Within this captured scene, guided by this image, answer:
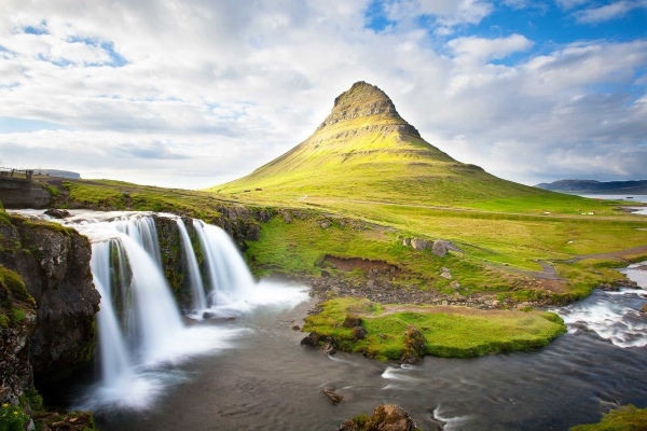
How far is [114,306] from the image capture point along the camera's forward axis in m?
29.6

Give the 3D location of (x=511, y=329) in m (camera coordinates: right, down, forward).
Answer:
(15.99, 9.67, 33.41)

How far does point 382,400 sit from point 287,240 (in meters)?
42.9

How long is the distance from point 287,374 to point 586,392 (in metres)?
19.0

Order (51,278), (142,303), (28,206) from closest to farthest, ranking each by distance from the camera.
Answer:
1. (51,278)
2. (142,303)
3. (28,206)

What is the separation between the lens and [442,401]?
2358cm

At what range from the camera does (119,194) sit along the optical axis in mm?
56531

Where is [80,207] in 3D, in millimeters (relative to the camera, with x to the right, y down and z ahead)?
(-31583, -1050, 51062)

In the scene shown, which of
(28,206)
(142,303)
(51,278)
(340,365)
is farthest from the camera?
(28,206)

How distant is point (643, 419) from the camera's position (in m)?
20.7

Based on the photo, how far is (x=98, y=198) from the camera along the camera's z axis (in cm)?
5325

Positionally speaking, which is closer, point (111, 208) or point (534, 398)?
point (534, 398)

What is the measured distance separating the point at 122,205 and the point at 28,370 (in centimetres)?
3823

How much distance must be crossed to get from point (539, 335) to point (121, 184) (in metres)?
72.6

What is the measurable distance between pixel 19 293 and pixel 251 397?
1347cm

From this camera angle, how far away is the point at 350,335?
3178 centimetres

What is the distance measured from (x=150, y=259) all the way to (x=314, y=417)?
22970mm

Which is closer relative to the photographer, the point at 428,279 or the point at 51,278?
the point at 51,278

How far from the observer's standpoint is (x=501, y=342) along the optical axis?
3116 centimetres

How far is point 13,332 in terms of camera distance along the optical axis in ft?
54.1

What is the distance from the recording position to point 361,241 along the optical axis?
63.1m

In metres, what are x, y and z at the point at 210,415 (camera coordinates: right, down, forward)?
(-6.25, 11.10, 21.81)

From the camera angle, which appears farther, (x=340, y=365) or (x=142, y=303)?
(x=142, y=303)
